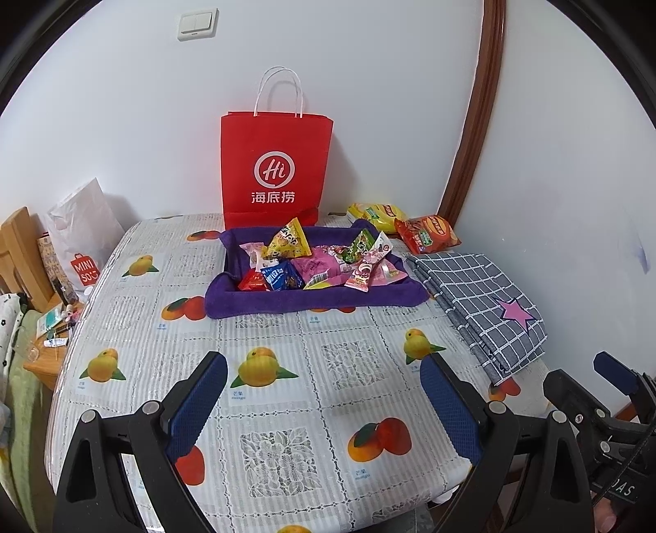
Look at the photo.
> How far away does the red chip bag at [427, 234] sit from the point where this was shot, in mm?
592 mm
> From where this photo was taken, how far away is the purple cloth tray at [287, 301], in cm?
38.1 cm
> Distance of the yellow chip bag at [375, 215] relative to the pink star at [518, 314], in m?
0.422 m
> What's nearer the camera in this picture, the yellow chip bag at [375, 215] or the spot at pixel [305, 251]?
the spot at pixel [305, 251]
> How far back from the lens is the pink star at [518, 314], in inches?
16.8 in
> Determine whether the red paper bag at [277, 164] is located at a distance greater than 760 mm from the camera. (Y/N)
N
